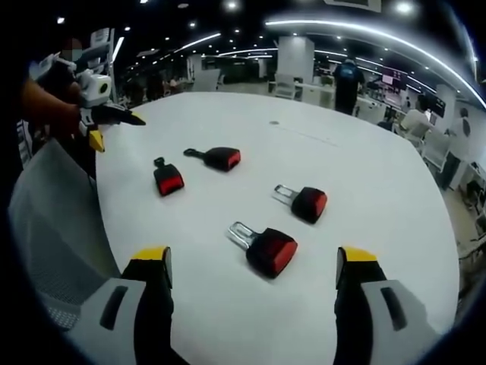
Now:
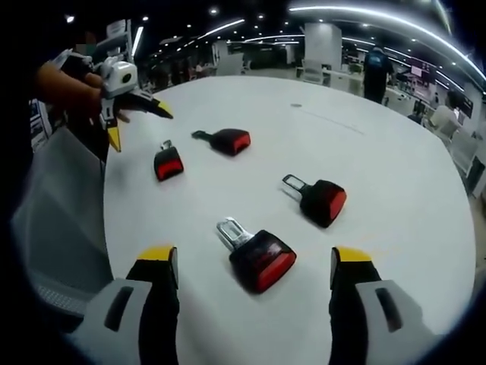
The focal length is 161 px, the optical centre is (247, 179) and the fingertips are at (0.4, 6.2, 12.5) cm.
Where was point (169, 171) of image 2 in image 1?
[171, 187]
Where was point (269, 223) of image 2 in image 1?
[269, 224]
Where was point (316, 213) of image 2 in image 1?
[304, 213]
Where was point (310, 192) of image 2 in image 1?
[298, 197]
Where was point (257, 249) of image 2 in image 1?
[268, 241]
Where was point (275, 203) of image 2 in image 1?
[269, 208]
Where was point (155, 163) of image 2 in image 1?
[156, 180]
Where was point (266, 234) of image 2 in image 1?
[272, 231]
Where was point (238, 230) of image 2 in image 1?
[246, 230]
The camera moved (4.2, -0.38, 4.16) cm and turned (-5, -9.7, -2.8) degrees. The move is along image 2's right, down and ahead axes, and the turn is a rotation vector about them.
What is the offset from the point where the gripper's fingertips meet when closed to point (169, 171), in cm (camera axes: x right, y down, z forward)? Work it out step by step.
Same point in image 1: (171, 187)
Lens distortion: small
Corrected for the turn = (171, 187) rotated by (5, 9.7, 2.8) degrees = (202, 170)
Parallax in x = 202 − 169 = 33 px
Pixels from centre = 202 − 247 = -45 px
Depth = (focal length × move right − pixels from centre × move ahead) / parallax = (161 × 4.2 − (-45) × 4.16) / 33 = (676.2 − (-187.2)) / 33 = 863.4 / 33 = 26.2 cm
Right of the camera ≈ -13.9 cm
Down from the camera ≈ -1.5 cm
Offset = (right, down, depth) − fingertips = (-13.9, -1.5, 26.2) − (0.4, 6.2, 12.5) = (-14.3, -7.7, 13.7) cm
Between the fingers? no
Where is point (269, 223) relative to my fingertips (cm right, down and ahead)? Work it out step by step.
Same point in image 1: (269, 224)
Lens distortion: small
Corrected for the turn = (269, 224) rotated by (5, 9.7, 2.8) degrees = (295, 212)
Parallax in x = 295 − 269 = 26 px
Pixels from centre = 295 − 247 = 48 px
Depth = (focal length × move right − pixels from centre × move ahead) / parallax = (161 × 4.2 − 48 × 4.16) / 26 = (676.2 − 199.68) / 26 = 476.52 / 26 = 18.3 cm
Right of the camera ≈ 2.5 cm
Down from the camera ≈ 5.2 cm
Offset = (right, down, depth) − fingertips = (2.5, 5.2, 18.3) − (0.4, 6.2, 12.5) = (2.1, -1.0, 5.8) cm
Between the fingers? no
